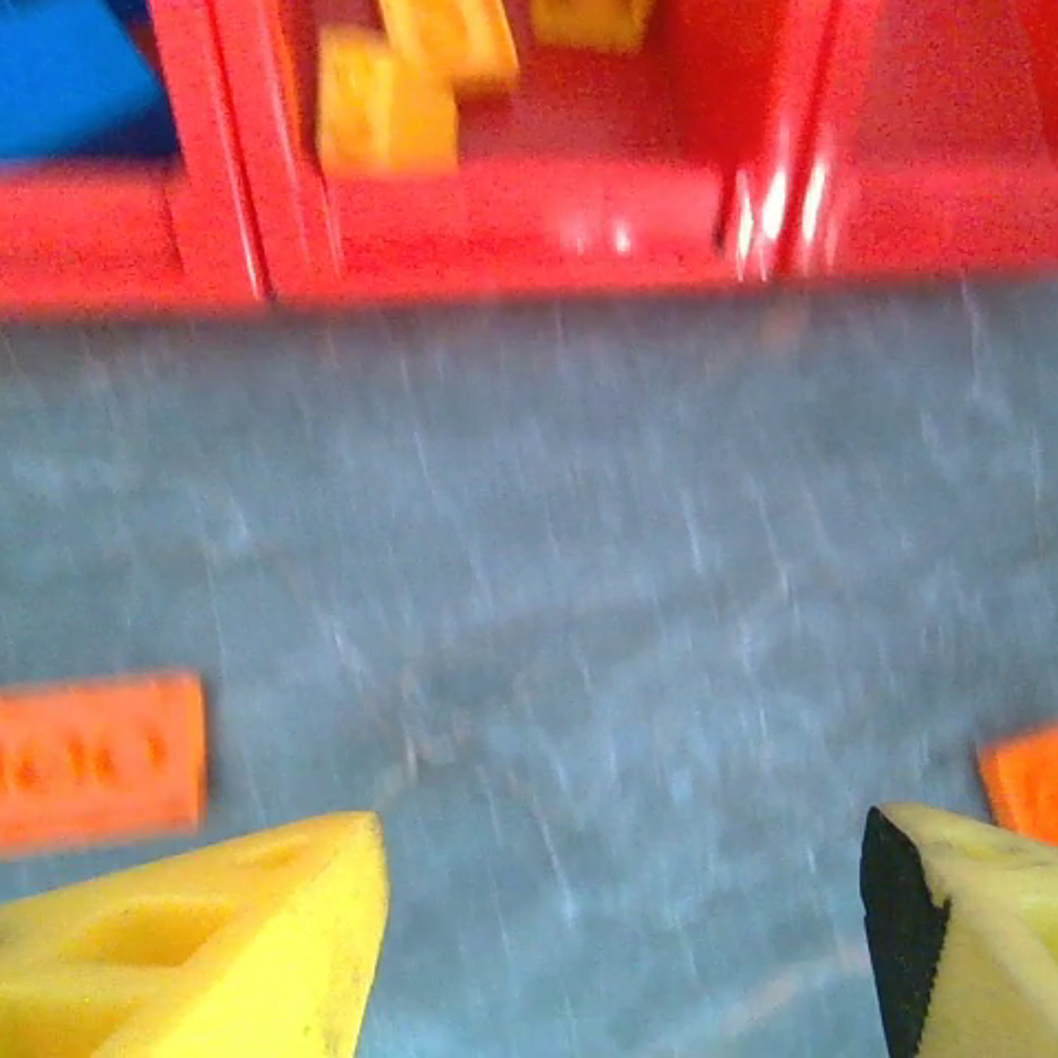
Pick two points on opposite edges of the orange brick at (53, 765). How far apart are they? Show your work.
Real size ≈ 3.4 cm
Edge pixels: (47, 687), (61, 845)
Size in pixels = √((61 − 47)² + (845 − 687)²) = 159 px
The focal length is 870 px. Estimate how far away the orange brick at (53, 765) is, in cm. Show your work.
Distance = focal length × real size / size in pixels = 870 × 3.4 / 159 = 18.6 cm
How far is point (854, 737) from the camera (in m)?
0.231
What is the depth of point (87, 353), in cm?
21.1
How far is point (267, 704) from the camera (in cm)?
20.6
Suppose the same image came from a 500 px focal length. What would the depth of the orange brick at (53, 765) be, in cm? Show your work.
Distance = focal length × real size / size in pixels = 500 × 3.4 / 159 = 10.7 cm
